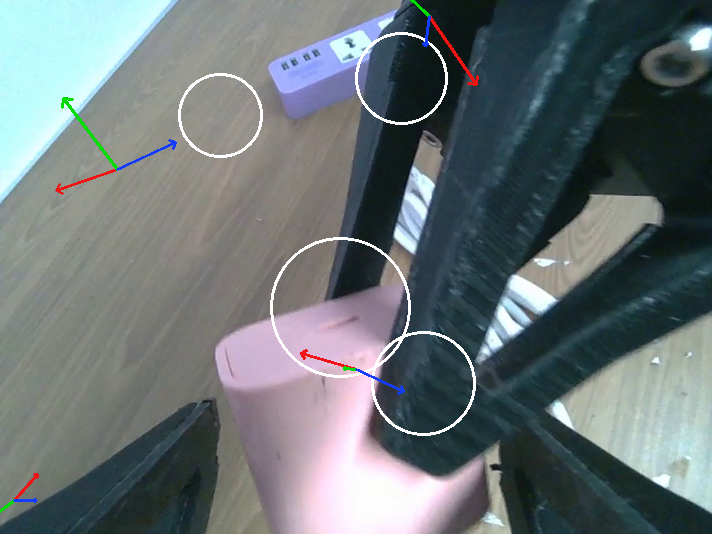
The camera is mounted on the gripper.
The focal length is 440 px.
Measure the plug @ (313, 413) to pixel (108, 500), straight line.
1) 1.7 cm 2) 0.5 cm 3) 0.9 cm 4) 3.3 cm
4) 3.3 cm
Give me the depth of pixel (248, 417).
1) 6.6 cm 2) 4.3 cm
1) 6.6 cm
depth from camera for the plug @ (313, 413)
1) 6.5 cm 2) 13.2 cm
1) 6.5 cm
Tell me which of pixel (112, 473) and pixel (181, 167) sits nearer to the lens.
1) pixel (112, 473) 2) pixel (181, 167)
1) pixel (112, 473)
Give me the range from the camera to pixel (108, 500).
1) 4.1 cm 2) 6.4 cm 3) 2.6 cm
2) 6.4 cm
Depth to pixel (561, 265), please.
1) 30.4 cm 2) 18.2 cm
1) 30.4 cm
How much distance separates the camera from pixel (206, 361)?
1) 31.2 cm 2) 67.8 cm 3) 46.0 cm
1) 31.2 cm
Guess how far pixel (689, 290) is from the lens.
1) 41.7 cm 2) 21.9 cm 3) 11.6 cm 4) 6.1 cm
4) 6.1 cm
